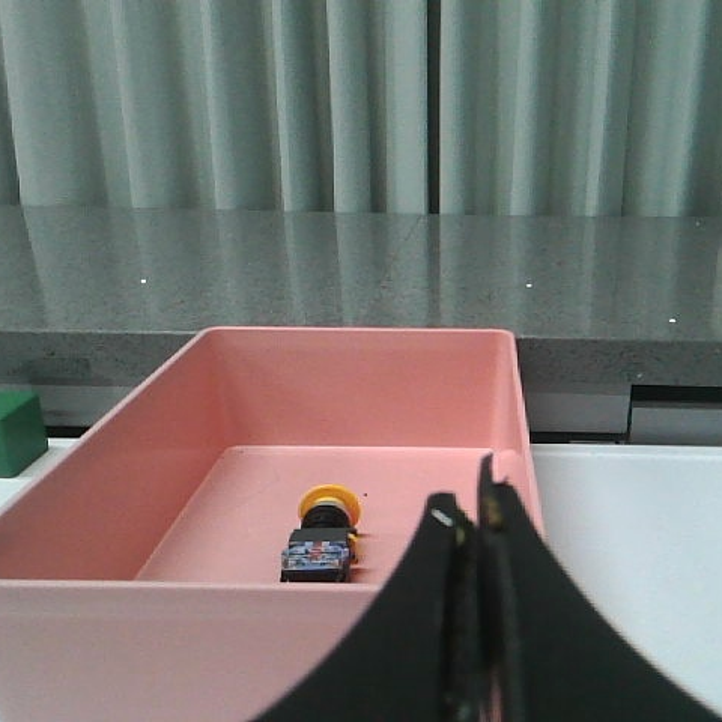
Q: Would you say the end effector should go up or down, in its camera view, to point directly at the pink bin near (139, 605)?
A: down
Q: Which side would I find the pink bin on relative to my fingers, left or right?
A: left
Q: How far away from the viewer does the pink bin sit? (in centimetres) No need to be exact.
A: ~29 cm
